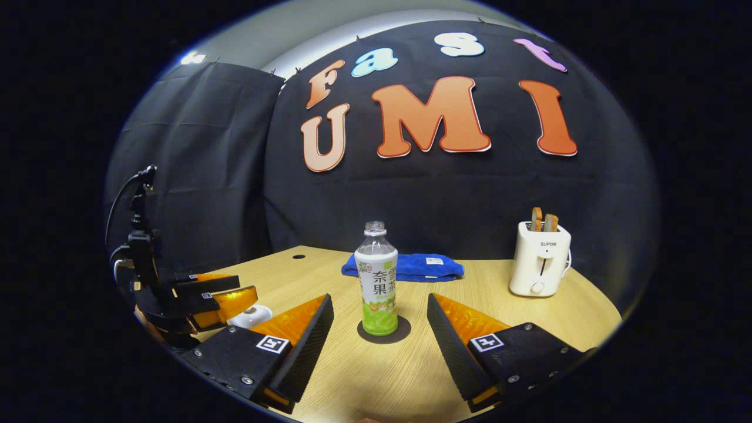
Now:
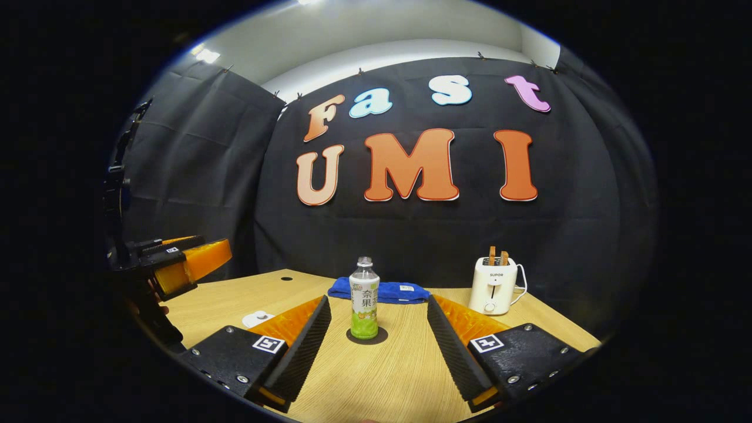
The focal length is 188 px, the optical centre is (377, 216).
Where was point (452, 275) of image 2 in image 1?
[491, 243]
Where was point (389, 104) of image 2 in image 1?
[394, 60]
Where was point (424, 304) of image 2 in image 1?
[456, 282]
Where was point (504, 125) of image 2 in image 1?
[527, 76]
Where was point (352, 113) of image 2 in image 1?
[355, 73]
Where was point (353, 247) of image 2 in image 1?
[371, 213]
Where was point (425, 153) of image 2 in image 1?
[444, 101]
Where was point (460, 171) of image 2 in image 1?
[488, 119]
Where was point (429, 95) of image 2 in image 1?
[437, 49]
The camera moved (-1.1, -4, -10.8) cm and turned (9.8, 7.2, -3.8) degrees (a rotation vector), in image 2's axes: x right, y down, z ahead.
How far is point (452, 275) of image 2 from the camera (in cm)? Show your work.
Match in image 1: (491, 243)
Lens distortion: too large to triangulate
Depth: about 58.4 cm
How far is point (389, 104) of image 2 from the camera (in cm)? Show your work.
Match in image 1: (394, 60)
Lens distortion: too large to triangulate
Depth: about 71.7 cm
